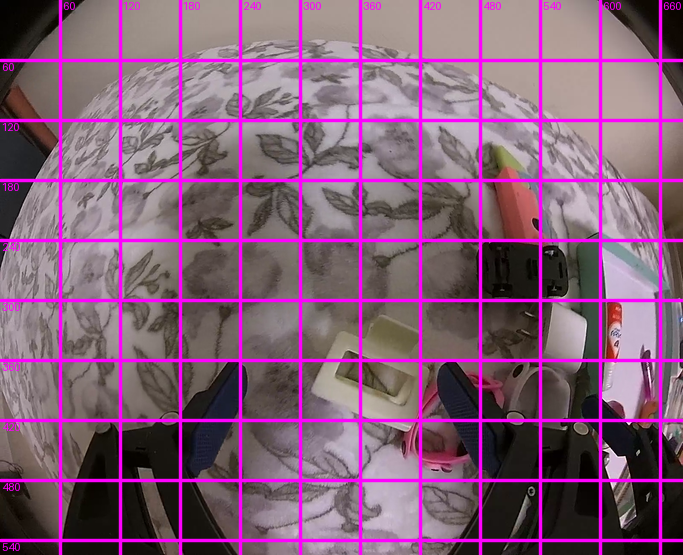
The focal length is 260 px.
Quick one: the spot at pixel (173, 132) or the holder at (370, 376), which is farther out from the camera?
the spot at pixel (173, 132)
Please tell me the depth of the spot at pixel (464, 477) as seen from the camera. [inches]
about 4.9 inches
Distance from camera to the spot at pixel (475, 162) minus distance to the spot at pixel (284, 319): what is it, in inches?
about 1.1 inches
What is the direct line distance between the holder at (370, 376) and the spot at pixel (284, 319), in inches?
about 2.3 inches
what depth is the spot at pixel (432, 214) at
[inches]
about 6.5 inches
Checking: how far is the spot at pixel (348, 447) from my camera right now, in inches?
about 5.2 inches
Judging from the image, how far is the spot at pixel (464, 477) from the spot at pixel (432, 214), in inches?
about 7.0 inches
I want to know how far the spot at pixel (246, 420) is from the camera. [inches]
about 5.3 inches
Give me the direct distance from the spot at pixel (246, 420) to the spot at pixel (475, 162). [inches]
about 9.9 inches
